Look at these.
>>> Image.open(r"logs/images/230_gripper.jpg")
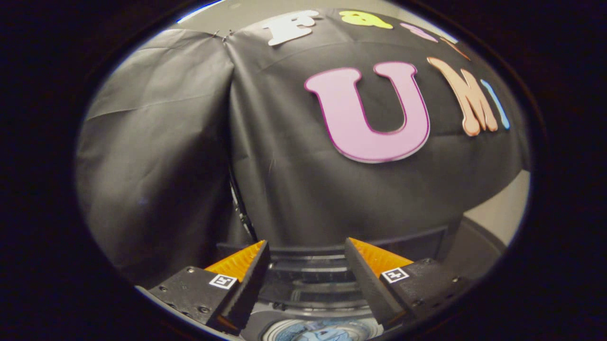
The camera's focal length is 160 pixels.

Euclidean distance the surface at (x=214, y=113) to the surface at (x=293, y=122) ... 24.1 cm
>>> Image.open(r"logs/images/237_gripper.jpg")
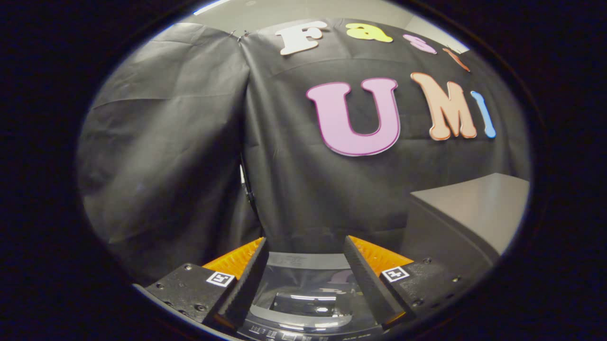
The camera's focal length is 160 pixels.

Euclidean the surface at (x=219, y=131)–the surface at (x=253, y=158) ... 15.1 cm
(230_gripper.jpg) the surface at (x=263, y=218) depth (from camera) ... 32.5 cm
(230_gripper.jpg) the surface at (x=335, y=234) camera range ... 28.2 cm
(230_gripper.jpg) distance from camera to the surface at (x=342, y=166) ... 26.6 cm
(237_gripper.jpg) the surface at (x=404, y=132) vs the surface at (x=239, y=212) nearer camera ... the surface at (x=404, y=132)
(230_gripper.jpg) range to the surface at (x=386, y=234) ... 25.6 cm
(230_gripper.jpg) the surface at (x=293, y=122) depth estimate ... 28.1 cm
